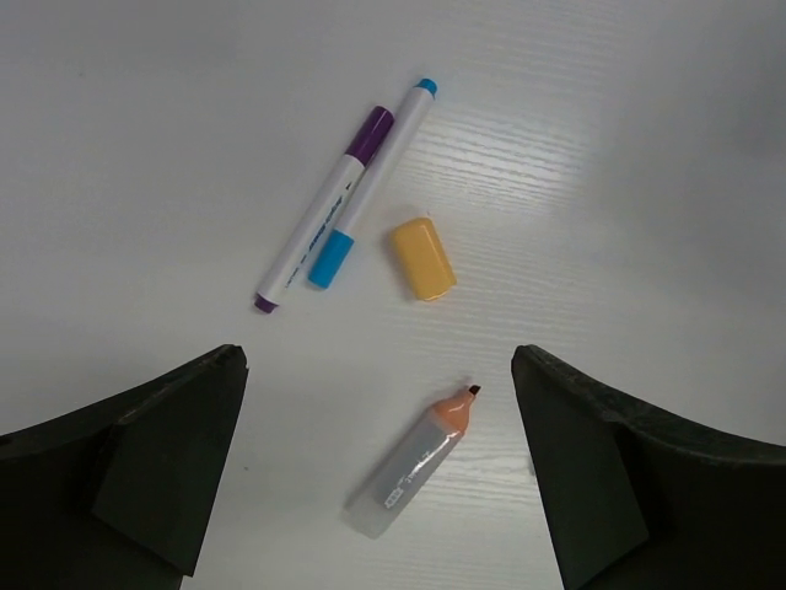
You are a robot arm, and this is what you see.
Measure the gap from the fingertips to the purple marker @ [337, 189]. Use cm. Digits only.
12.4
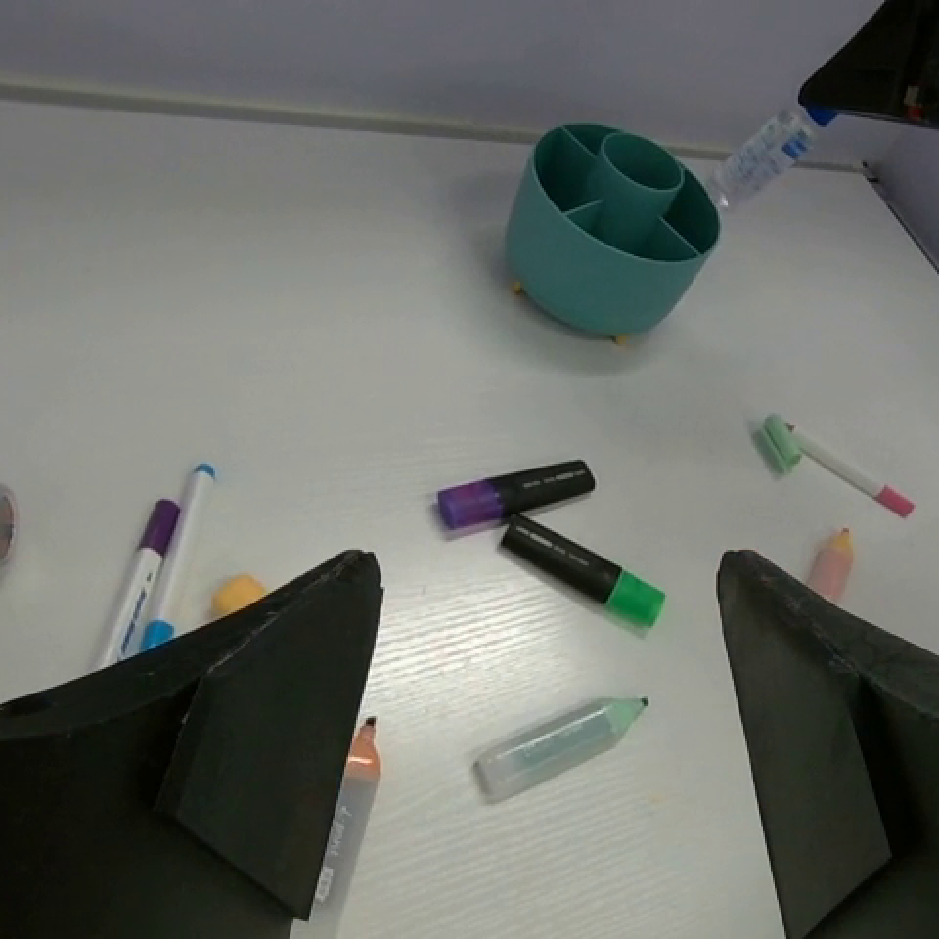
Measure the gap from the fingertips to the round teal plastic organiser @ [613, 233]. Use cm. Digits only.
43.5
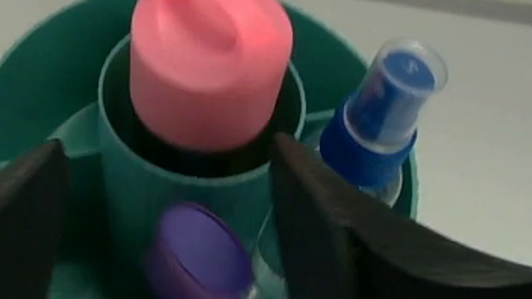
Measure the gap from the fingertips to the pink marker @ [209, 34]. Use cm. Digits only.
3.1
